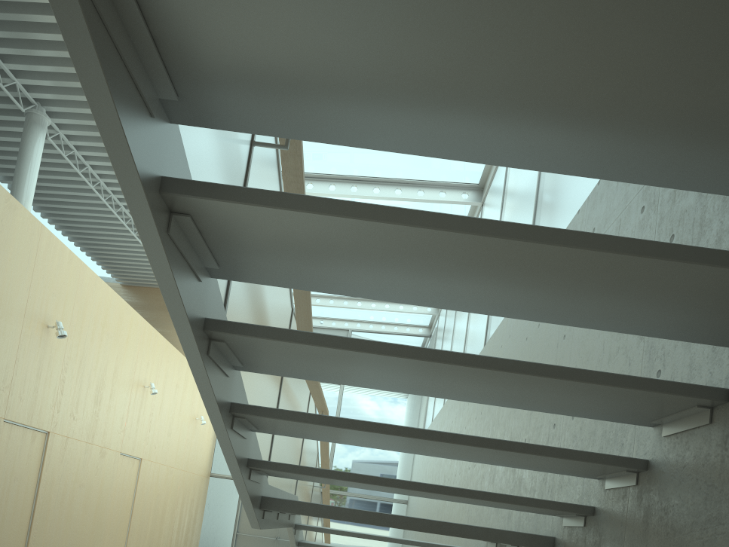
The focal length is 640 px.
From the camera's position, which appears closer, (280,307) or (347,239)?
(347,239)

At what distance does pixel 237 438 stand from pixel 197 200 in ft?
4.02

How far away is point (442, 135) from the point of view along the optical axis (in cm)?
143

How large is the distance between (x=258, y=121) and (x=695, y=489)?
158cm

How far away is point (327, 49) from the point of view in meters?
1.26

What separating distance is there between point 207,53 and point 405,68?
0.36 m

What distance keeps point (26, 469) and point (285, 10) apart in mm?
7031

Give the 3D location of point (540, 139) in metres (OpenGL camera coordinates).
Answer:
(0.35, 0.25, -1.40)

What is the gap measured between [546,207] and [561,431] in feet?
7.08

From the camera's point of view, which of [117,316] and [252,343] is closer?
[252,343]

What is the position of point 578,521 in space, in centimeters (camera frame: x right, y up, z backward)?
(98, -109, -273)

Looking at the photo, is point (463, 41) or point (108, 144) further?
point (108, 144)

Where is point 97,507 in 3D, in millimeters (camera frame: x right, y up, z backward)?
(-3746, -3168, -8416)

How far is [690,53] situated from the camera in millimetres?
1144

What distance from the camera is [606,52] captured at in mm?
1168

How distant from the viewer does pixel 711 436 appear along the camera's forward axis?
72.3 inches

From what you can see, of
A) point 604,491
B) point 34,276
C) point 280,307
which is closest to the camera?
point 604,491

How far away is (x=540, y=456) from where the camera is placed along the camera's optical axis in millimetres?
2217

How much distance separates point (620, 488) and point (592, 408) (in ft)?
1.72

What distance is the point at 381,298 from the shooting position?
6.18 feet

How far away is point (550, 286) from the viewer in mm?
1639

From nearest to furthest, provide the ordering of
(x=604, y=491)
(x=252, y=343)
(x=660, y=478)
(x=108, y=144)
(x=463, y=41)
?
(x=463, y=41) < (x=108, y=144) < (x=252, y=343) < (x=660, y=478) < (x=604, y=491)

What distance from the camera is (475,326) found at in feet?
25.7
